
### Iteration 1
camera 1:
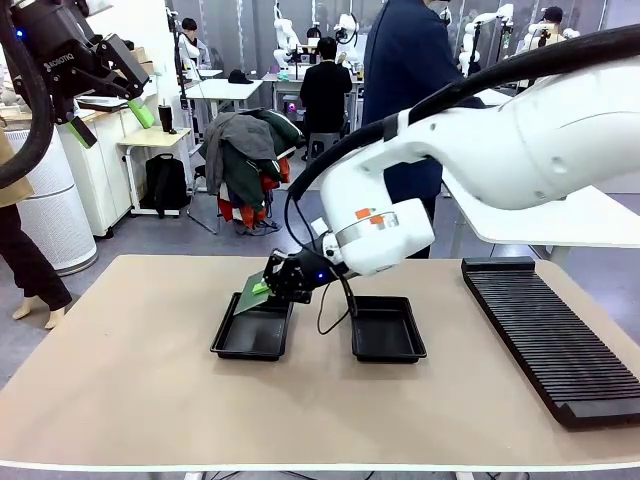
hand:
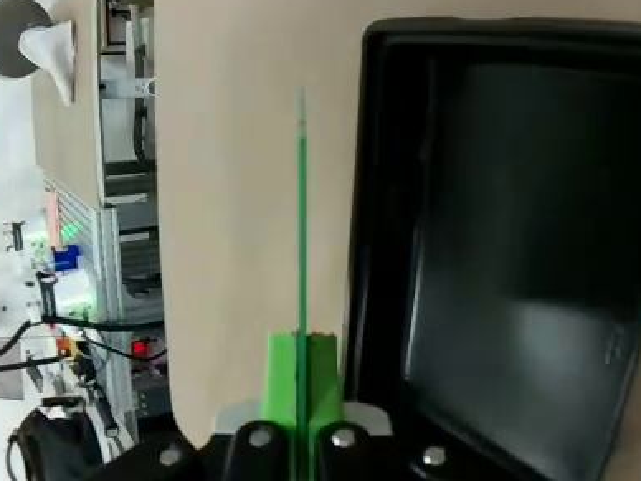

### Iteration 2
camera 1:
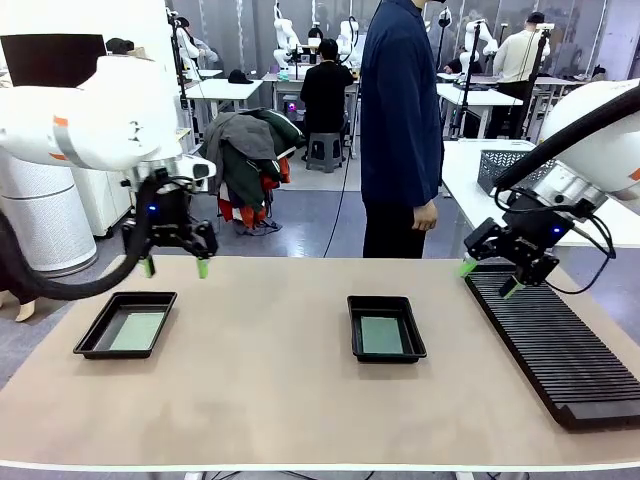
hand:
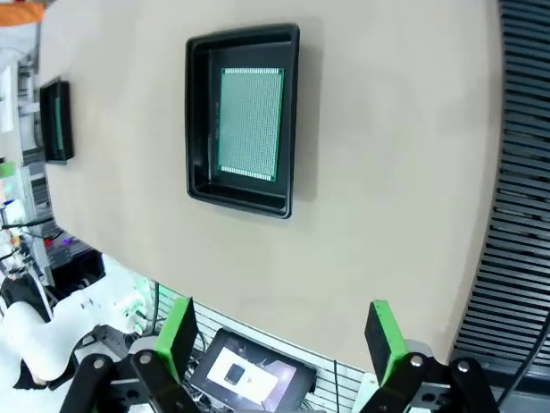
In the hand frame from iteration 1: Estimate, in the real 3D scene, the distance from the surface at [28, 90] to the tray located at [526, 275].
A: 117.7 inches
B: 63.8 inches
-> A
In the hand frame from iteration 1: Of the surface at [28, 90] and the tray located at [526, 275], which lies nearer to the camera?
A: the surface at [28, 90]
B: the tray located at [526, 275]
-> B
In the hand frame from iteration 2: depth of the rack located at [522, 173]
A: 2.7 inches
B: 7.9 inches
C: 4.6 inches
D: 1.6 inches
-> B
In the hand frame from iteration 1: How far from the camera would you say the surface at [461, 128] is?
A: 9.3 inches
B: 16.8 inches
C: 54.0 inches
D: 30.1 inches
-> A
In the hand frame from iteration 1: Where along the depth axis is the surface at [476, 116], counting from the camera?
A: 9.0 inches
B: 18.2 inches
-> A
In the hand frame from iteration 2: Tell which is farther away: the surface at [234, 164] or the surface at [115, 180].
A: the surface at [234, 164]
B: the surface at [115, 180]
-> B
